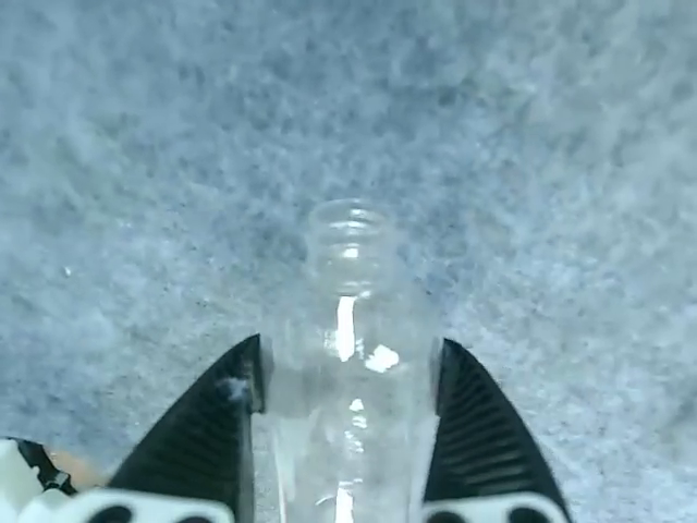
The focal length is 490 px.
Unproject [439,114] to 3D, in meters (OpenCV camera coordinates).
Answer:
(0.016, -0.031, 0.103)

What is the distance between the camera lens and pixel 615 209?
10.7 centimetres

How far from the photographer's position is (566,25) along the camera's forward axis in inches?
3.63

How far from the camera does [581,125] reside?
0.100 metres

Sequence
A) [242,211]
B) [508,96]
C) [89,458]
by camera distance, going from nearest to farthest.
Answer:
[508,96], [242,211], [89,458]

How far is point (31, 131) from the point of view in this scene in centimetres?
11.7

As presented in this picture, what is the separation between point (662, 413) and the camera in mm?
132

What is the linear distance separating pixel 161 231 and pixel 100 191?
17 millimetres

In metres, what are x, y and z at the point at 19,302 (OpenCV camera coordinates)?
(-0.100, 0.012, 0.144)

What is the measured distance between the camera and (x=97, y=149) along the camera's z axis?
0.117 m

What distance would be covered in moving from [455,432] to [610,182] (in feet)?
0.202

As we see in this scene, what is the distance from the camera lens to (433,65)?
99mm

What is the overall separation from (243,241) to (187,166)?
0.022 metres

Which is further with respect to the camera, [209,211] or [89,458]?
[89,458]

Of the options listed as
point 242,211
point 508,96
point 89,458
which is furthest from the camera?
point 89,458

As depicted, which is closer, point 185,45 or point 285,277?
point 185,45

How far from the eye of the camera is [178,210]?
122mm

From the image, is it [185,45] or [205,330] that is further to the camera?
[205,330]

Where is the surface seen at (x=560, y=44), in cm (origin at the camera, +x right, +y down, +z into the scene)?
(3.8, -4.1, 9.4)

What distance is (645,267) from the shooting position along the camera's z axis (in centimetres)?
11.3

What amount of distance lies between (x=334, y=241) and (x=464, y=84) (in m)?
0.045

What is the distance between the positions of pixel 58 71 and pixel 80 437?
0.122m
